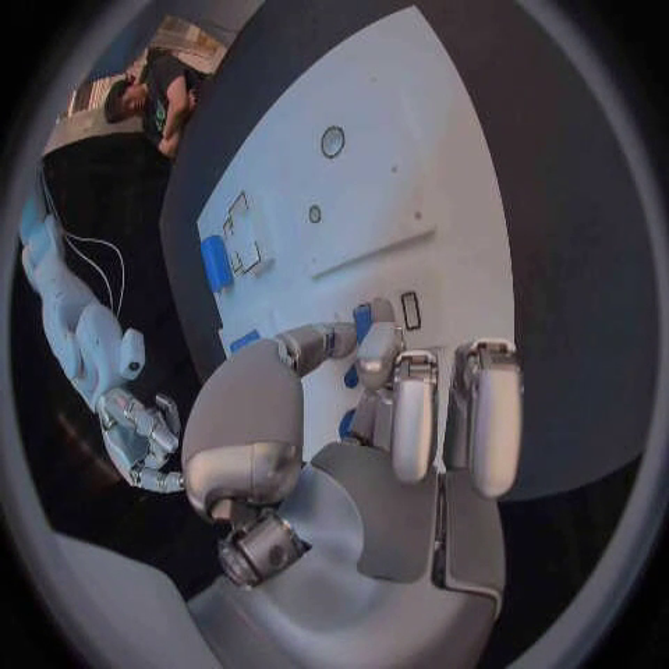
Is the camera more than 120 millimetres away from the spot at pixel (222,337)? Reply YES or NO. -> YES
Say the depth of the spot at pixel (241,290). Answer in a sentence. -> The depth of the spot at pixel (241,290) is 237 millimetres.
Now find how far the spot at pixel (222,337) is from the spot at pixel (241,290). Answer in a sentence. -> Going straight from the spot at pixel (241,290) to the spot at pixel (222,337) covers 96 millimetres.
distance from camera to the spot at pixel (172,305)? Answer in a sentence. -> Looking through the camera, the spot at pixel (172,305) is about 443 millimetres away.
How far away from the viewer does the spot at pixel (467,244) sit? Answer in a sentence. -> Measured from the camera, the spot at pixel (467,244) is 107 millimetres away.
